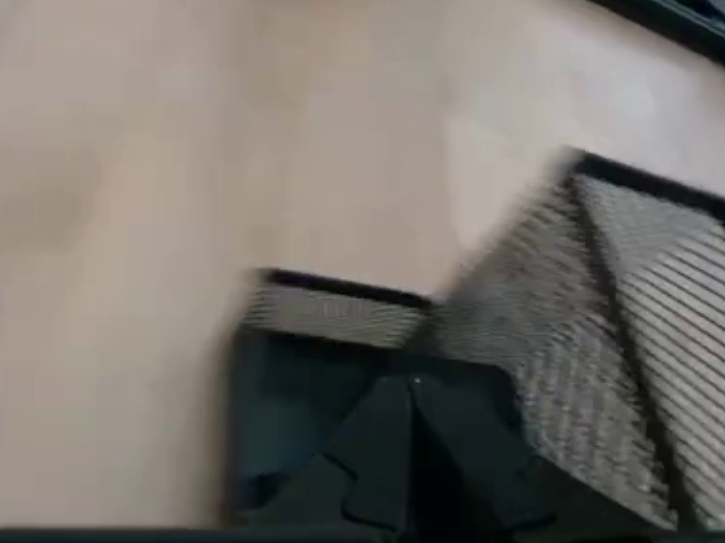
From where this photo was taken, how far away is the spot at pixel (71, 471)? Roughly is fine.
About 0.15 m.
How far back from the lens is the spot at pixel (704, 123)? Roughly is fine.
Estimated at 0.45 m.
Which one is less deep in the scene, the spot at pixel (437, 108) or the spot at pixel (220, 44)?
The spot at pixel (220, 44), it seems.
From the camera, how far is the spot at pixel (349, 50)? Roughly is fine.
0.31 m, roughly.
What distance is the spot at pixel (261, 318) from the camera at? Roughly is fine.
0.20 m, roughly.
How much distance lies between the spot at pixel (71, 471) and the spot at pixel (349, 50), point to point? Roughly is fine.
My estimate is 0.23 m.
Please report the distance between the lens and the spot at pixel (343, 268). Roughly is fine.
The depth is 0.23 m.
